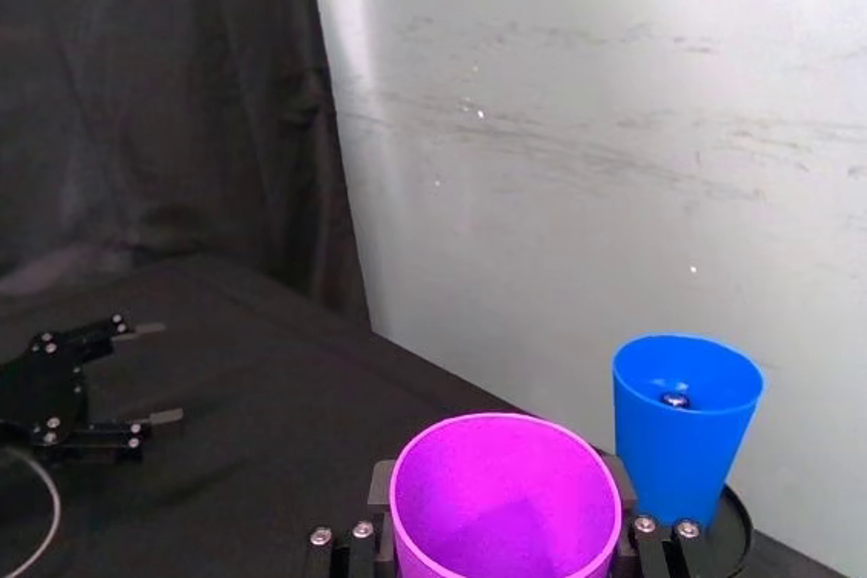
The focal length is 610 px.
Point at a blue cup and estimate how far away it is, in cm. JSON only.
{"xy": [689, 391], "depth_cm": 29.2}
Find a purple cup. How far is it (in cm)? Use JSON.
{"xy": [504, 504], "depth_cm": 16.6}
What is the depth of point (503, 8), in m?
0.750
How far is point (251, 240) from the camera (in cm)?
91.3
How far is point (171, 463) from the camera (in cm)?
47.0
